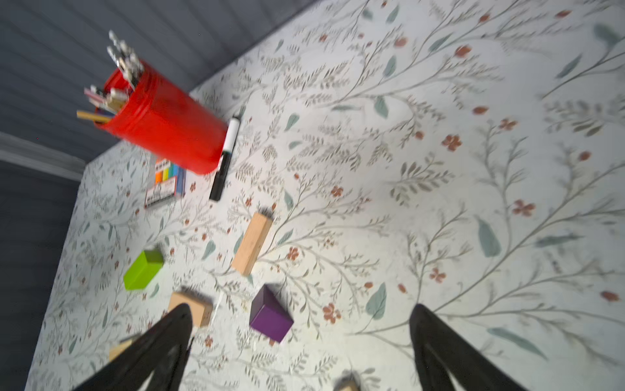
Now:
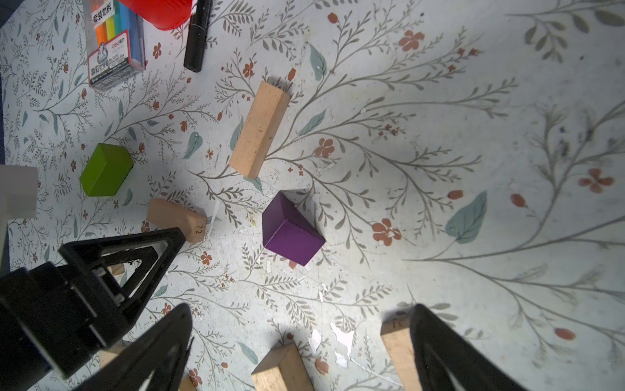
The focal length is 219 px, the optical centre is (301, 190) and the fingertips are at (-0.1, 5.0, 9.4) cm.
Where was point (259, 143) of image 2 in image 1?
[251, 250]
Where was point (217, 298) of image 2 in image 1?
[213, 378]
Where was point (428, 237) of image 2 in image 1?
[356, 316]
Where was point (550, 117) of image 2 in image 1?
[409, 237]
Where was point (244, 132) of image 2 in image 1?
[243, 242]
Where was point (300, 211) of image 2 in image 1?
[277, 299]
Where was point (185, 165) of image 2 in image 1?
[201, 265]
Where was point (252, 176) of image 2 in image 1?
[246, 273]
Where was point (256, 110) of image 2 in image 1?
[251, 228]
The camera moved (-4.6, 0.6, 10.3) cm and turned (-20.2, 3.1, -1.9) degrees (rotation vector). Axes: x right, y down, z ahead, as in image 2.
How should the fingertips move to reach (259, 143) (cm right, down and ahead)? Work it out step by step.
In image 1: (251, 250)
Lens distortion: small, but non-square pixels can throw off triangulation
Estimated depth ≈ 18.7 cm
Right of the camera ≈ -3.6 cm
Down from the camera ≈ -3.8 cm
Offset = (right, down, depth) - fingertips = (-3.6, -3.8, 18.7) - (-0.1, 5.0, 9.4) = (-3.5, -8.8, 9.3) cm
Between the fingers? no
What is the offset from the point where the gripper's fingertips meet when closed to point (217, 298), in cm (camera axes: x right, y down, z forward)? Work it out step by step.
In image 1: (213, 378)
Lens distortion: small, but non-square pixels can throw off triangulation
Estimated depth ≈ 22.4 cm
Right of the camera ≈ -8.6 cm
Down from the camera ≈ 10.3 cm
Offset = (right, down, depth) - fingertips = (-8.6, 10.3, 22.4) - (-0.1, 5.0, 9.4) = (-8.5, 5.3, 13.0) cm
Between the fingers? no
